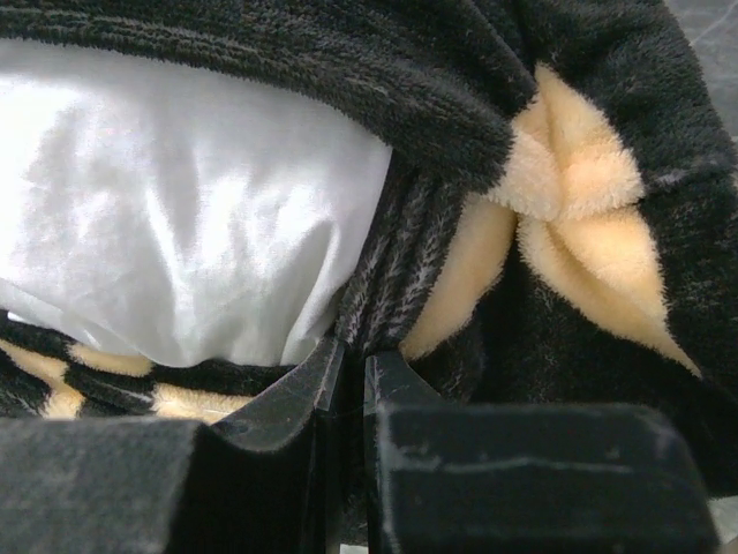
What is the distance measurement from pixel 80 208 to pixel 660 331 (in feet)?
0.47

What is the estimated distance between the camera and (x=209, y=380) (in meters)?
0.14

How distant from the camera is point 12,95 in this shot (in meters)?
0.12

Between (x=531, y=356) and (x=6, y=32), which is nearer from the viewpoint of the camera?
(x=6, y=32)

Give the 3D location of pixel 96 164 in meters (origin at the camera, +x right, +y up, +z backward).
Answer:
(-0.062, 0.026, -0.115)

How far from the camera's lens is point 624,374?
0.14m

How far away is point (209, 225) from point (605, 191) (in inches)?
3.79

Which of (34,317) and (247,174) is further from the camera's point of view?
(34,317)

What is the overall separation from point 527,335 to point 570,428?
113 mm

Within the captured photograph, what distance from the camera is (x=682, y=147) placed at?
0.12 m

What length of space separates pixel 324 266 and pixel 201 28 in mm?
56

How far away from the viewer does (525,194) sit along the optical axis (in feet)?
0.40

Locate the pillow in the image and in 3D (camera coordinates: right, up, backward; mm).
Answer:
(115, 231), at (-59, 11, -118)

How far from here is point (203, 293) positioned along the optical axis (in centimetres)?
12.1

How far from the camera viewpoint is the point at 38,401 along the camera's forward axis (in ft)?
0.53

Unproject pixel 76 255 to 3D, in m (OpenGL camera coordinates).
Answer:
(-0.069, 0.005, -0.120)

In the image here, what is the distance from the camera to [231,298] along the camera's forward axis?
12.0cm

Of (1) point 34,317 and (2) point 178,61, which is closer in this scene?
(2) point 178,61
